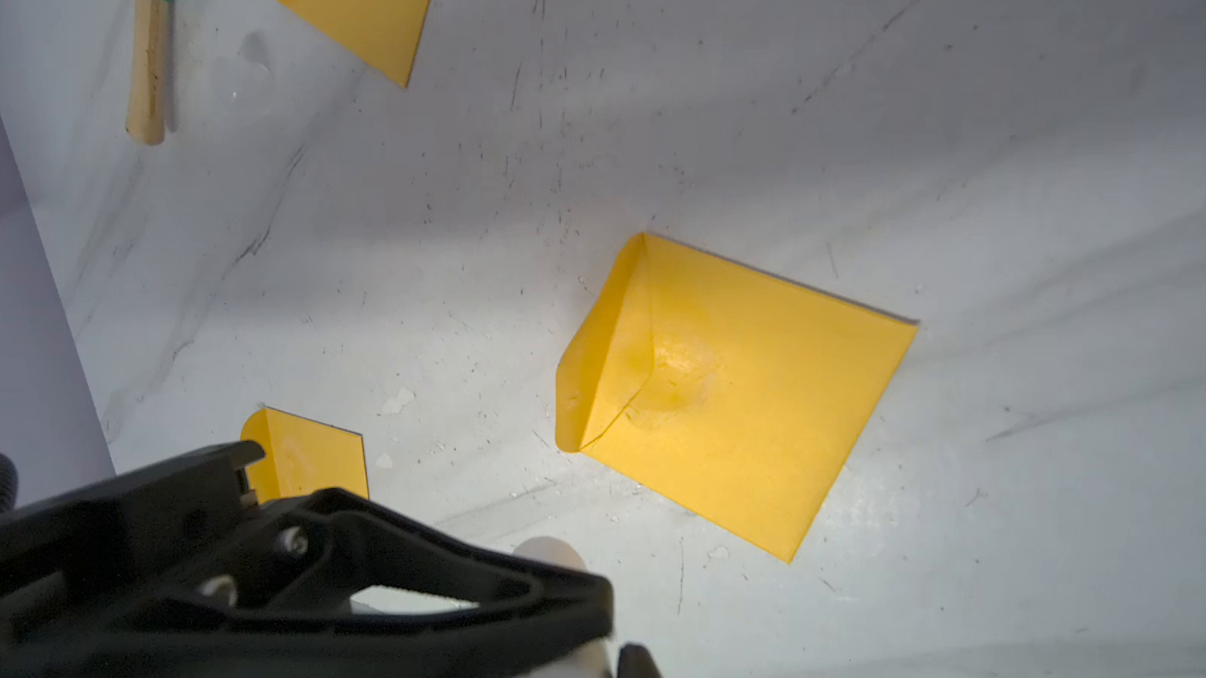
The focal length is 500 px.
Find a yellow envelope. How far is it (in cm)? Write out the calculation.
Pixel: (726, 374)
Endpoints: (590, 313), (853, 444)
Apparent span = sqrt((853 - 590)^2 + (444 - 313)^2) = 294 px
Physical span: about 12.5 cm
Distance = focal length * physical span / apparent span = 500 * 12.5 / 294 = 21.3 cm
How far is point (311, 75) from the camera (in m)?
0.296
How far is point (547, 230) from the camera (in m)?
0.248
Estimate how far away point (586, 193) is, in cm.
23.4
